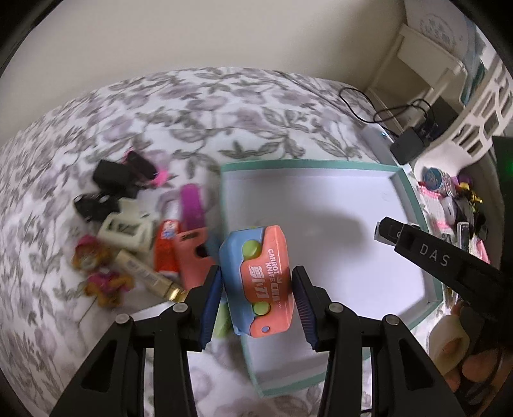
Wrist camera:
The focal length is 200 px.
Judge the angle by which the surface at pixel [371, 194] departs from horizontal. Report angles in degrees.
0°
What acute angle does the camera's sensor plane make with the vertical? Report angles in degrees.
63°
